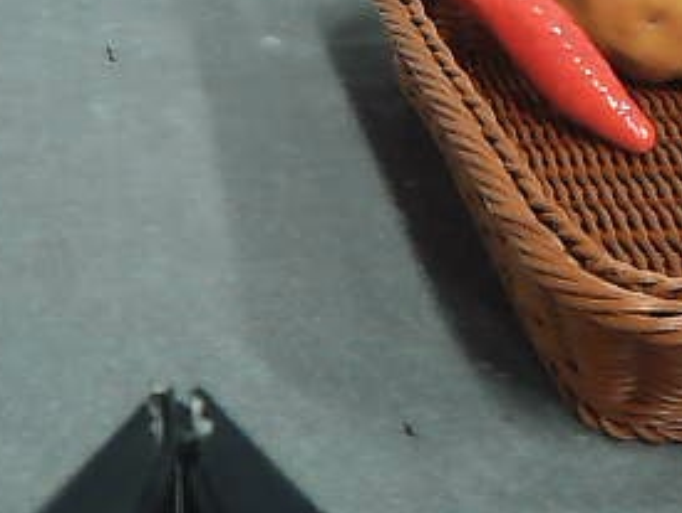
farther of pixel column 569, row 323 and pixel column 343, row 303: pixel column 343, row 303
pixel column 556, row 506 or pixel column 306, row 261 nearer camera: pixel column 556, row 506
sensor-to-pixel column 301, row 268 distance: 37.2 cm
depth of pixel column 343, row 479: 29.7 cm
pixel column 591, row 187 z distance from camera: 41.1 cm
